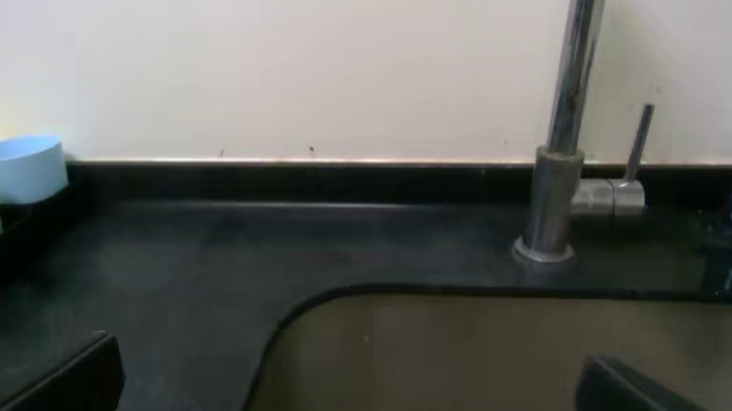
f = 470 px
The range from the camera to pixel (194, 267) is 0.41 m.
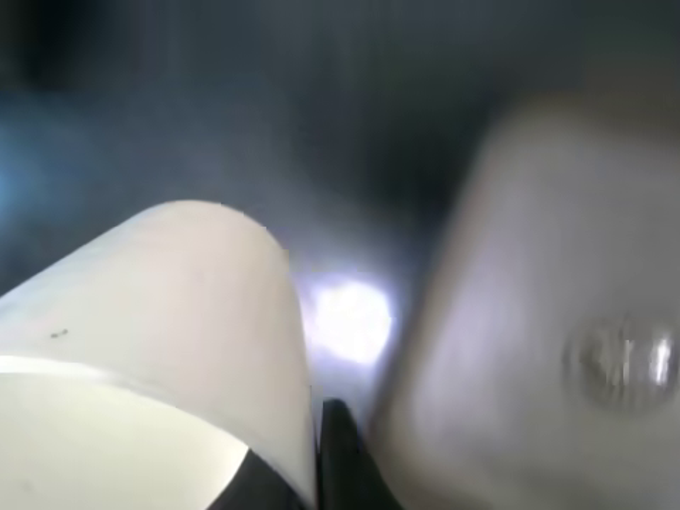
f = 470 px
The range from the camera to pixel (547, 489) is 0.27 m.
